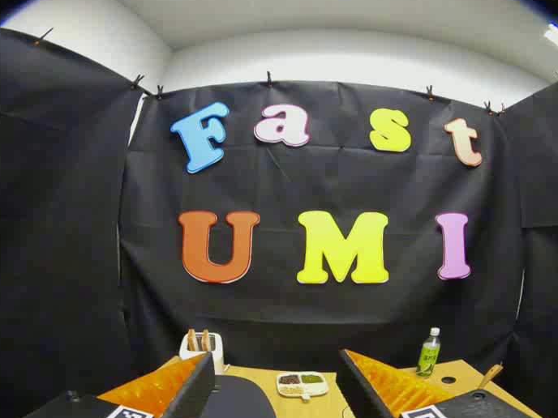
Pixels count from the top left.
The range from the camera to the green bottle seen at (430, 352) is 57.4 centimeters.
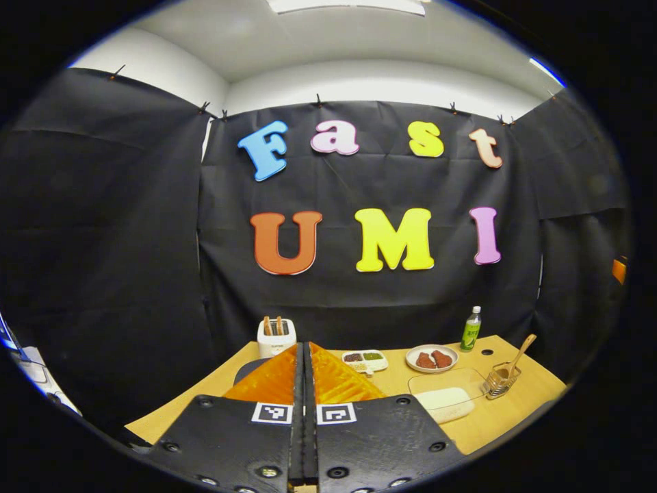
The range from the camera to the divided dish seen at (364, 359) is 67.6 centimeters.
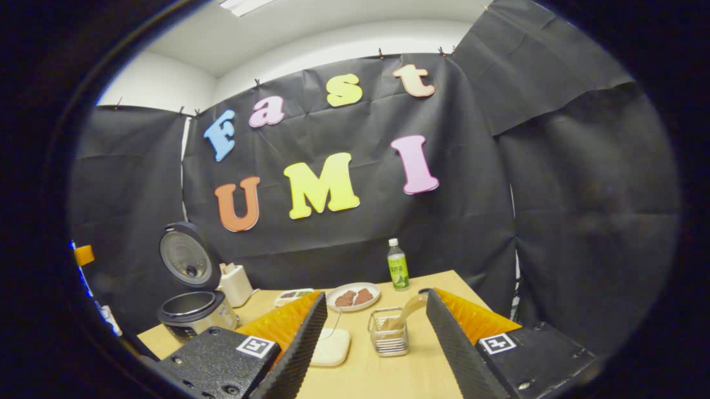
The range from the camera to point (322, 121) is 96.4 centimeters.
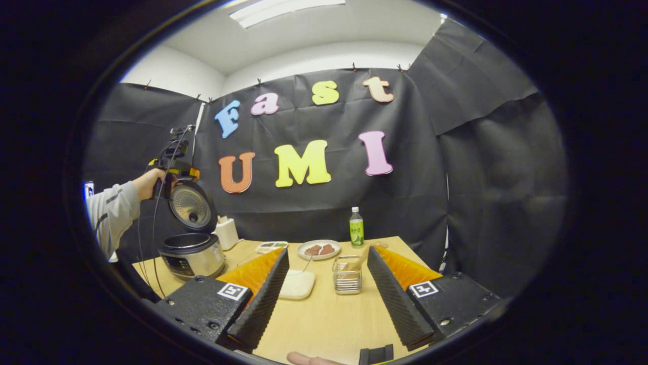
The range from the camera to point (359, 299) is 30.1 centimeters.
